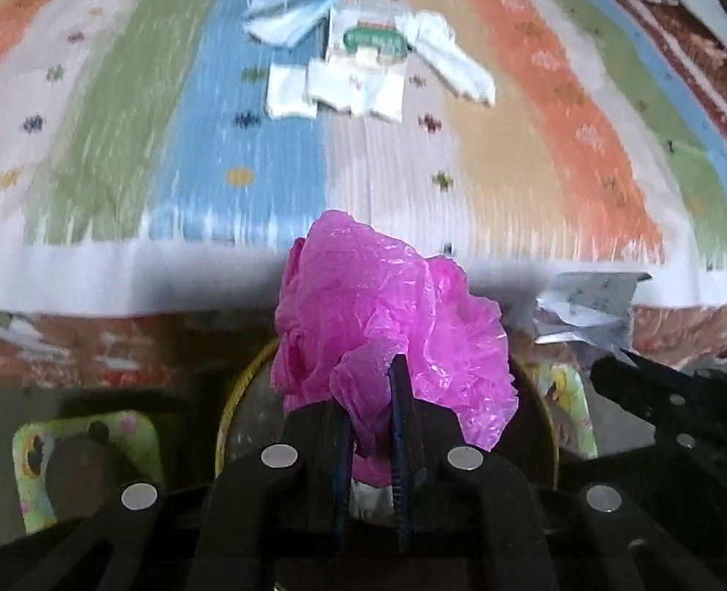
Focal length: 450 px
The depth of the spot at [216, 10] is 38 centimetres.
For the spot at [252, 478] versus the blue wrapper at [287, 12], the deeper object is the blue wrapper at [287, 12].
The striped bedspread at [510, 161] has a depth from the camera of 35 centimetres.
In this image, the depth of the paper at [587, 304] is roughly 19 centimetres.
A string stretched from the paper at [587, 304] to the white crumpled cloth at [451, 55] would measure 31 centimetres.
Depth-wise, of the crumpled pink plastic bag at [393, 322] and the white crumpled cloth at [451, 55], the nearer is the crumpled pink plastic bag.
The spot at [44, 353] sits 39 centimetres from the camera.
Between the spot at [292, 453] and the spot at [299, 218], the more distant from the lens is the spot at [299, 218].
